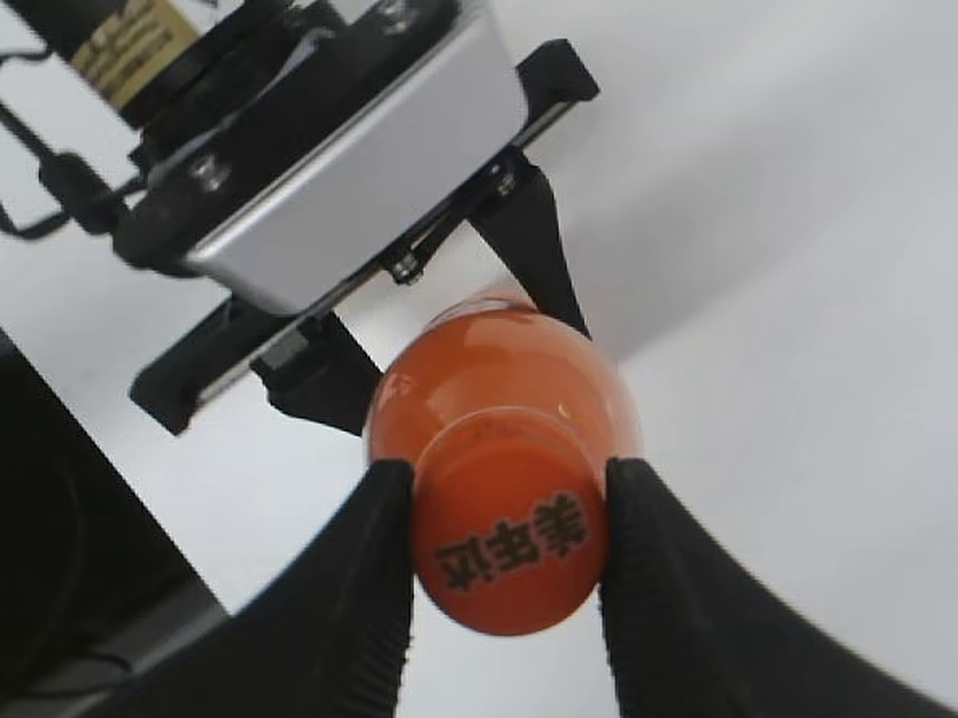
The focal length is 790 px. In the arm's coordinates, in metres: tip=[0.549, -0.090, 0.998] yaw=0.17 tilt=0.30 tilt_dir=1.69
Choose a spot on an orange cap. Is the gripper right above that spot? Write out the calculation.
Orange cap: at (507, 548)
Spot straight below the gripper: (511, 522)
Error right in the image ≈ -0.001 m
Error up in the image ≈ -0.001 m
Image right, in the arm's axes = (cos(yaw), sin(yaw)) = (cos(0.17), sin(0.17)) = (0.986, 0.169)
Image up, in the arm's axes = (-sin(yaw), cos(yaw)) = (-0.169, 0.986)
Move = error right · image right + error up · image up = -0.001 · (0.986, 0.169) + (-0.001) · (-0.169, 0.986) = (-0.001, -0.001) m
New position = tip + move = (0.549, -0.090) + (-0.001, -0.001) = (0.548, -0.091) m
Distance to move = √((-0.001)² + (-0.001)²) = 0.001 m
Lined up (within 0.02 m)? 0.001 < 0.02, so yes
